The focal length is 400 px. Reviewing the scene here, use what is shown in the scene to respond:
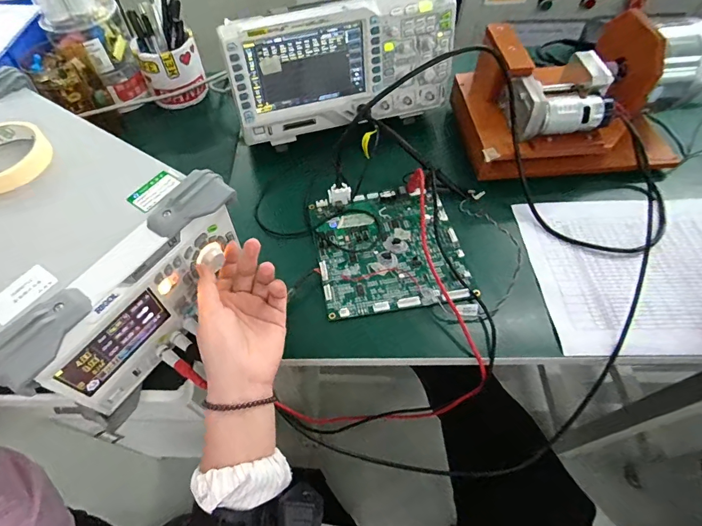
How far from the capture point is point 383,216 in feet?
1.804

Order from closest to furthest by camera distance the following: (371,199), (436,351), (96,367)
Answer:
(96,367) < (436,351) < (371,199)

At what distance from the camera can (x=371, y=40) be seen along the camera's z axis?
0.540 m

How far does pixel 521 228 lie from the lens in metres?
0.535

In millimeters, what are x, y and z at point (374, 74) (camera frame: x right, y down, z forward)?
(30, -267, 569)

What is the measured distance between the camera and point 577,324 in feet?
1.487

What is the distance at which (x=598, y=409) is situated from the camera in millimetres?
1194

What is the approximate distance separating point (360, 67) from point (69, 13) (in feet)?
1.505

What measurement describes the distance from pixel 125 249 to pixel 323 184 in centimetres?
30.1

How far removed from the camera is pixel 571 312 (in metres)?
0.462

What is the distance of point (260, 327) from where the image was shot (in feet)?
1.222

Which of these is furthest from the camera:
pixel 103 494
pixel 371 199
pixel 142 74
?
pixel 103 494

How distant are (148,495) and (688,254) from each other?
1.250 m

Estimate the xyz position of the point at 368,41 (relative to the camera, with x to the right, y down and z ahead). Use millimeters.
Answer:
(21, -299, 541)

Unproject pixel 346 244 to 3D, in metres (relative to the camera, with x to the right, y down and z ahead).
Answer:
(-0.009, -0.024, 0.520)

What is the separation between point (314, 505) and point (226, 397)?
0.111 metres

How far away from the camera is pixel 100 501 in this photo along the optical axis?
95.2 centimetres

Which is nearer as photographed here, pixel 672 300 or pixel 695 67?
pixel 672 300

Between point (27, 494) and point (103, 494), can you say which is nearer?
point (27, 494)

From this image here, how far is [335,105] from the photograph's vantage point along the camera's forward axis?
57.4 cm

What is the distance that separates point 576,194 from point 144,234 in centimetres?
53.9

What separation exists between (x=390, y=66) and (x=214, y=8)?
3.934 ft
